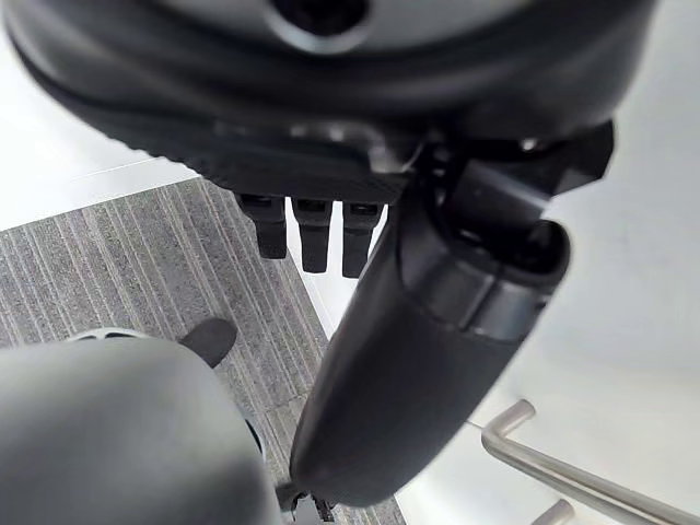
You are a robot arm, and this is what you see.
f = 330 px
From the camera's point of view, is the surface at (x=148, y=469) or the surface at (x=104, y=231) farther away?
the surface at (x=104, y=231)
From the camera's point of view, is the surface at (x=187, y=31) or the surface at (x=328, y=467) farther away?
the surface at (x=328, y=467)
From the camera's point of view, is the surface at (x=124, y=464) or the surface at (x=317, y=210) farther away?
the surface at (x=317, y=210)
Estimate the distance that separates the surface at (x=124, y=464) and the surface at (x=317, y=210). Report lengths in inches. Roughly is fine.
about 3 inches
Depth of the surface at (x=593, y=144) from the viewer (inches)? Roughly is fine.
about 2 inches
